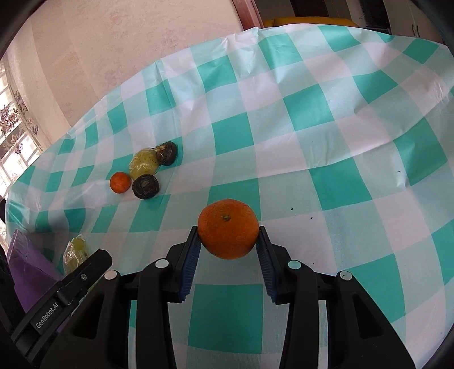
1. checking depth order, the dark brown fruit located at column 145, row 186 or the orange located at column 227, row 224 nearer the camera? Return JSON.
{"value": "orange"}
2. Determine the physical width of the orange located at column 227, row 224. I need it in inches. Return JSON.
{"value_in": 1.5}
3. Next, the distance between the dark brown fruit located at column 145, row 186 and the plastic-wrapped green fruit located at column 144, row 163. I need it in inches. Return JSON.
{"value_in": 2.3}
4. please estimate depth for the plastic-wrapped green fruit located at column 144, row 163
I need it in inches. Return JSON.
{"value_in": 10.4}
